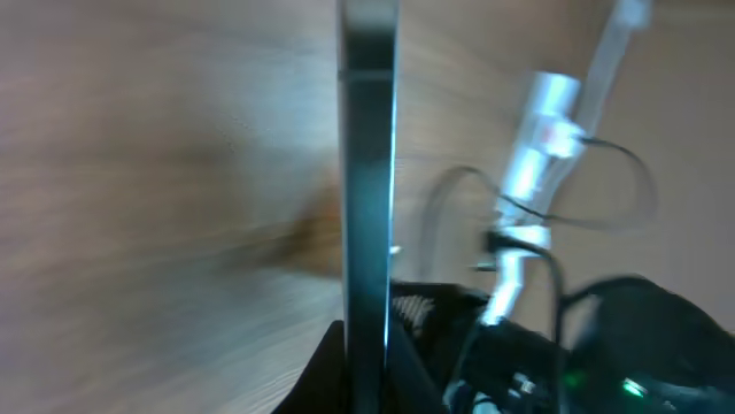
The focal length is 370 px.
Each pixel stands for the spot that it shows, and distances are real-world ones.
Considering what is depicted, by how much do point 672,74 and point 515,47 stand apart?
0.587 metres

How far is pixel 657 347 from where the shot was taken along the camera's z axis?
0.177 meters

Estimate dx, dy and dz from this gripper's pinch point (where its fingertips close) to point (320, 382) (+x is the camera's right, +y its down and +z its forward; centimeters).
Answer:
(-0.7, -0.4, -3.2)

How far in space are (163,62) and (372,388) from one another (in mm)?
152

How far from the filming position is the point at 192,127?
0.172 metres

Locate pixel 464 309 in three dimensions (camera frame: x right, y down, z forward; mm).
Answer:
(69, 73, 268)

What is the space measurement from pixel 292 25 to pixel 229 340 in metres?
0.192

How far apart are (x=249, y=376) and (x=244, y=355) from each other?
23 millimetres

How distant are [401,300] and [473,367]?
0.257 feet

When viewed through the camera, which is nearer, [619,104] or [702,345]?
[702,345]

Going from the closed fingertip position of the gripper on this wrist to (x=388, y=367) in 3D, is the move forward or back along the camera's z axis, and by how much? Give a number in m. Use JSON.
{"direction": "back", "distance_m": 0.026}

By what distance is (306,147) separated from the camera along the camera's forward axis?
0.228 meters

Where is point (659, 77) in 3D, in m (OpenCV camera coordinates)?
(0.596, -0.267, 0.752)

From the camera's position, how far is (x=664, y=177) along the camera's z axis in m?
0.758

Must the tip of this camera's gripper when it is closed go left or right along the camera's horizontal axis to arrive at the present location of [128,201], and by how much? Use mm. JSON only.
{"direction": "left", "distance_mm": 105}

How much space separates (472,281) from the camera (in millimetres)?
569

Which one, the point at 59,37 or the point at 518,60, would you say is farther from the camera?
the point at 518,60

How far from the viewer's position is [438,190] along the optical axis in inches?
14.76

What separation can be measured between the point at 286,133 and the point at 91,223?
103 mm

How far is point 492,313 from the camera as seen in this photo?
26.8 cm

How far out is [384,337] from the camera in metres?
0.071

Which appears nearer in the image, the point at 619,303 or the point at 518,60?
the point at 619,303

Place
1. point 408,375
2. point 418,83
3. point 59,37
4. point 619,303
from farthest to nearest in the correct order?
point 418,83 → point 619,303 → point 59,37 → point 408,375

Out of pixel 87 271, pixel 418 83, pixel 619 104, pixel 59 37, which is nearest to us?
pixel 59 37

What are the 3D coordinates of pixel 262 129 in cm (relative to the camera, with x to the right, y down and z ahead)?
(-5.7, -4.2, 20.0)

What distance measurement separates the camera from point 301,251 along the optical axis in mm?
258

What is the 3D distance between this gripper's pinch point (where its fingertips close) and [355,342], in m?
0.026
